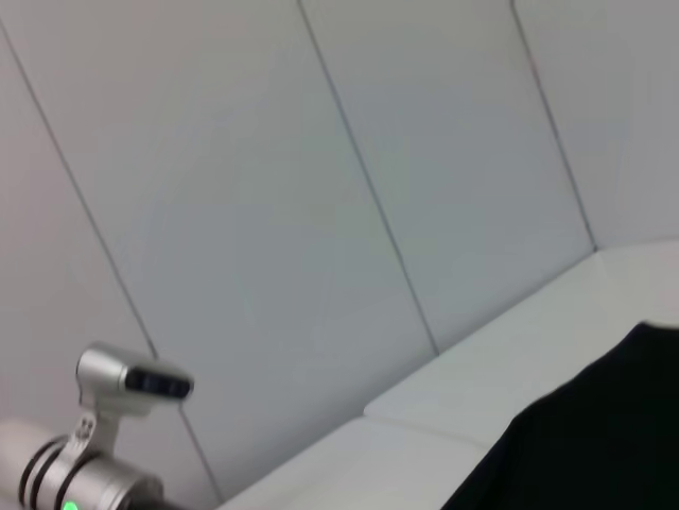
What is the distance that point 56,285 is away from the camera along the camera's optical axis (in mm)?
821

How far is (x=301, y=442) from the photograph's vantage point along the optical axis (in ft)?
3.135

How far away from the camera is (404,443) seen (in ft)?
2.569

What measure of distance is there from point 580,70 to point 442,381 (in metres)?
0.567

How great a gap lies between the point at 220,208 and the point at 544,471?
0.548 m

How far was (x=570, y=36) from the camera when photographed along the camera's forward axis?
3.473 feet

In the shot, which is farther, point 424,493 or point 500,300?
point 500,300

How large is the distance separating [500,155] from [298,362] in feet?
1.638

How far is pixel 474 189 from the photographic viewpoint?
1094mm

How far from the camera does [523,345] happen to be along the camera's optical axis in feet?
3.024

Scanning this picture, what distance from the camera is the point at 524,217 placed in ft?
3.742

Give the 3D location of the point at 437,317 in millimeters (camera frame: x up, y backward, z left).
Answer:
(-100, -1065, -153)

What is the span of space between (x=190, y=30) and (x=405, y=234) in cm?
44.0

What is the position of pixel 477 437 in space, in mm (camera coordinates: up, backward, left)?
(-201, -720, -147)

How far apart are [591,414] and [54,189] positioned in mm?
681

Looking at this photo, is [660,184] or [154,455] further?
[660,184]

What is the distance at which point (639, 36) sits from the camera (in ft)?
3.198

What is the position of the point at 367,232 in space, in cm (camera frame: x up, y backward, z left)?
(3.9, -100.8, -3.5)

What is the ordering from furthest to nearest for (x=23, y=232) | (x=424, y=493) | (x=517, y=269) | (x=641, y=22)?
(x=517, y=269), (x=641, y=22), (x=23, y=232), (x=424, y=493)

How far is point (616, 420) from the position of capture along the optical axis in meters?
0.619

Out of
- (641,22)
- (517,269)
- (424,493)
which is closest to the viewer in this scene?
(424,493)

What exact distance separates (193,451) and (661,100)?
34.02 inches

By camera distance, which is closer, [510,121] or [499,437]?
[499,437]
